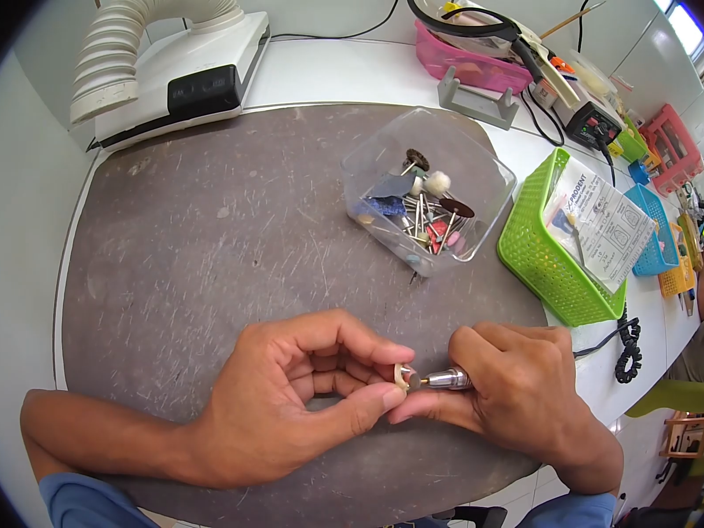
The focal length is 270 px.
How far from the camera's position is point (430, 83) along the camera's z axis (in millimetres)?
290

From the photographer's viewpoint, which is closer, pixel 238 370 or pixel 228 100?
pixel 238 370

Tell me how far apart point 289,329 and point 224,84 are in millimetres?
225

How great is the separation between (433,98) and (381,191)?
18.1cm

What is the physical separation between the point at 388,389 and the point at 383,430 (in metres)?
0.07

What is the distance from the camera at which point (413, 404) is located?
0.428 feet

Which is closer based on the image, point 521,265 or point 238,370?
point 238,370

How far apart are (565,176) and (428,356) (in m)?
0.20

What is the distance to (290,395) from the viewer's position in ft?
0.39

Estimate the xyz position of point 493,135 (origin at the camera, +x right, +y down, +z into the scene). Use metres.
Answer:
(0.174, -0.163, 0.277)

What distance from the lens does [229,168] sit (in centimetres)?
21.7

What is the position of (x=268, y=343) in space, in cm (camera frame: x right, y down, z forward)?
(-3.9, 3.6, 11.7)

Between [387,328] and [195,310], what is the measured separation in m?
0.14

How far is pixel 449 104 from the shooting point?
0.864 ft

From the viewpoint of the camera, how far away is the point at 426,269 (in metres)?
0.20

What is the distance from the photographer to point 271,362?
11.4 centimetres

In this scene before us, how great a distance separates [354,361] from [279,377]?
50 millimetres

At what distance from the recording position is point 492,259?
21.1 centimetres

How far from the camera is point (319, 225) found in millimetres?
207

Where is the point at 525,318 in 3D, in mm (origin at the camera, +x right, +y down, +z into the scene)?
(152, 46, 198)
